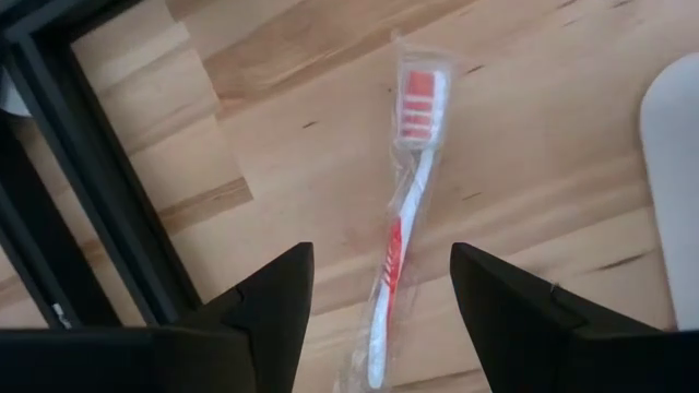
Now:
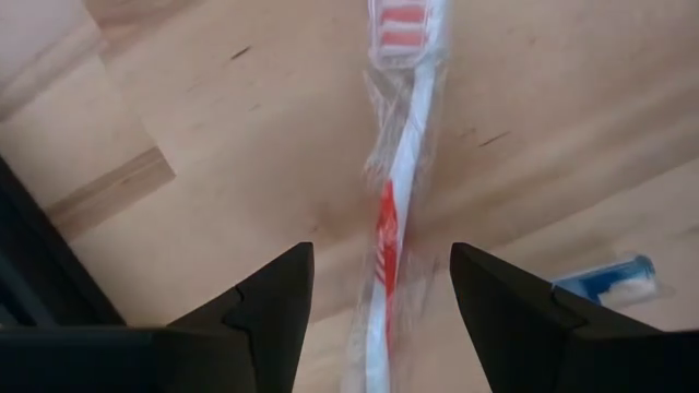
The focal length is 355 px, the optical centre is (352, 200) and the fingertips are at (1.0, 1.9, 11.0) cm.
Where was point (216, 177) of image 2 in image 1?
[281, 202]
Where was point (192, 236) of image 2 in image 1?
[258, 240]
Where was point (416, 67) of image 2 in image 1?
[422, 151]
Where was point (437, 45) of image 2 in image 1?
[436, 141]
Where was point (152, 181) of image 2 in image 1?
[236, 200]
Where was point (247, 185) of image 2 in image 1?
[302, 210]
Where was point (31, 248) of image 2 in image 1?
[152, 238]
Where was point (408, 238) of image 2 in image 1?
[407, 256]
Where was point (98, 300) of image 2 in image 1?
[184, 278]
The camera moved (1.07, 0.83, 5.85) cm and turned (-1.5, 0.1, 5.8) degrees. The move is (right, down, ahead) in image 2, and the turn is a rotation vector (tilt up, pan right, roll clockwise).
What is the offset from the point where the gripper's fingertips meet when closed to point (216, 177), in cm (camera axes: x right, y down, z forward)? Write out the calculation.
In image 1: (281, 202)
Lens distortion: small
With the camera's turn undone = (281, 202) rotated by (1.5, -0.1, -5.8) degrees = (280, 200)
Parallax in x = 280 - 216 = 64 px
Pixels from centre = 280 - 352 = -72 px
Depth = (focal length × move right - pixels from centre × move ahead) / parallax = (355 × 1.07 - (-72) × 5.85) / 64 = (379.85 - (-421.2)) / 64 = 801.05 / 64 = 12.5 cm
Right of the camera = (x - centre x) × depth / focal length = (216 - 352) × 12.5 / 355 = -4.8 cm
Down from the camera = (y - centre y) × depth / focal length = (177 - 200) × 12.5 / 355 = -0.8 cm
Offset = (right, down, depth) - fingertips = (-4.8, -0.8, 12.5) - (1.0, 1.9, 11.0) = (-5.8, -2.7, 1.5) cm
Between the fingers? no
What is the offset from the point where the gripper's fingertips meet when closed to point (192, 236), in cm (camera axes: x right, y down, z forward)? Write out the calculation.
In image 1: (258, 240)
Lens distortion: small
With the camera's turn undone = (258, 240) rotated by (1.5, -0.1, -5.8) degrees = (262, 240)
Parallax in x = 262 - 192 = 70 px
Pixels from centre = 262 - 352 = -90 px
Depth = (focal length × move right - pixels from centre × move ahead) / parallax = (355 × 1.07 - (-90) × 5.85) / 70 = (379.85 - (-526.5)) / 70 = 906.35 / 70 = 12.9 cm
Right of the camera = (x - centre x) × depth / focal length = (192 - 352) × 12.9 / 355 = -5.8 cm
Down from the camera = (y - centre y) × depth / focal length = (236 - 200) × 12.9 / 355 = 1.3 cm
Offset = (right, down, depth) - fingertips = (-5.8, 1.3, 12.9) - (1.0, 1.9, 11.0) = (-6.8, -0.6, 1.9) cm
Between the fingers? no
